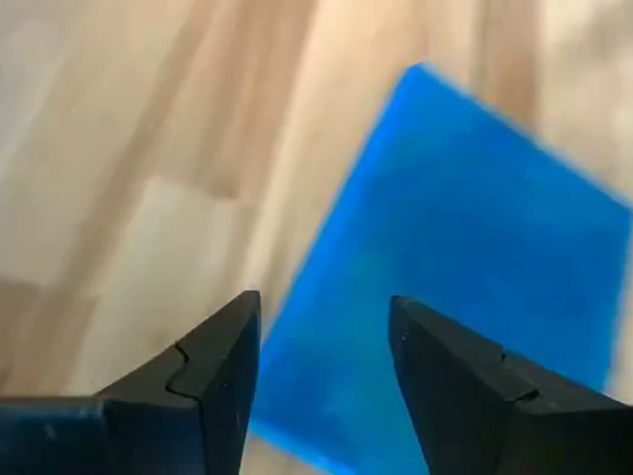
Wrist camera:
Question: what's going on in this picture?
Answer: a black two-fingered gripper is over a flat blue piece of material lying on a light wooden surface.

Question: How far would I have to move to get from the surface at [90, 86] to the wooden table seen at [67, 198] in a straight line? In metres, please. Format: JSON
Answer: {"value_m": 0.051}

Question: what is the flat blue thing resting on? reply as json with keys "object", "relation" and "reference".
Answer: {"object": "flat blue thing", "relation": "on", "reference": "wooden surface"}

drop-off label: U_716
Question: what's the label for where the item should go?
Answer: U_716

